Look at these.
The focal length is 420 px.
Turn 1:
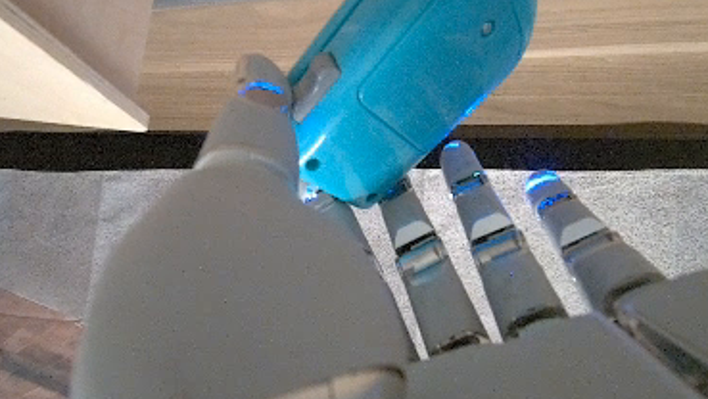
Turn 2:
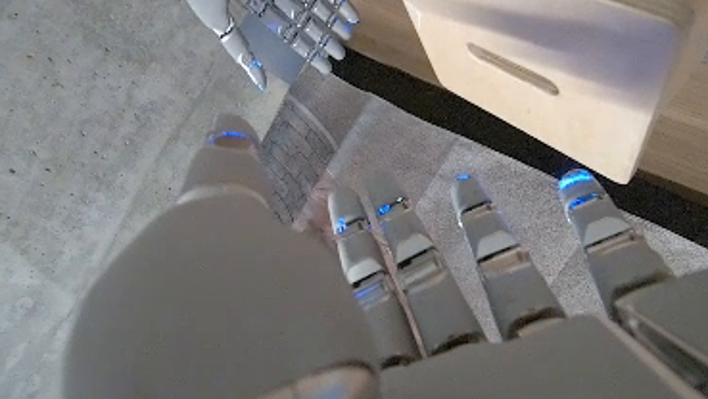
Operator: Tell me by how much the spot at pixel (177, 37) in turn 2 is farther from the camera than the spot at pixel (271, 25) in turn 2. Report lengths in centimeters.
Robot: about 38.1 cm
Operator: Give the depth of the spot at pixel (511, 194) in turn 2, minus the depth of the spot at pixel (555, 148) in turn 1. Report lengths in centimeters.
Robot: 10.0 cm
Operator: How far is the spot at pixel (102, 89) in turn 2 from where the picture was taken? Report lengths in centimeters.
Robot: about 82.1 cm
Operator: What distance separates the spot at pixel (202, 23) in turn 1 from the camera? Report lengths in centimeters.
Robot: about 35.7 cm
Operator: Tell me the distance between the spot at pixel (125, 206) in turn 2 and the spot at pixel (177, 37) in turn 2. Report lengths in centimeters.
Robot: about 35.2 cm
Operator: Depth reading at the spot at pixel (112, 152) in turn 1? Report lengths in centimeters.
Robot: about 64.2 cm
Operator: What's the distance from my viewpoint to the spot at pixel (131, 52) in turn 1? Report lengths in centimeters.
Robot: about 25.4 cm
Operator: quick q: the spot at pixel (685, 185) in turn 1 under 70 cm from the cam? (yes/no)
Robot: yes
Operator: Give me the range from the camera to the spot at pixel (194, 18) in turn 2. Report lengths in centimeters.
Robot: about 86.8 cm
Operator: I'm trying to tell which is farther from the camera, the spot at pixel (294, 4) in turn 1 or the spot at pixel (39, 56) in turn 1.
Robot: the spot at pixel (294, 4) in turn 1
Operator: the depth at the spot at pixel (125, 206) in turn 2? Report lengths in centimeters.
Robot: about 93.8 cm
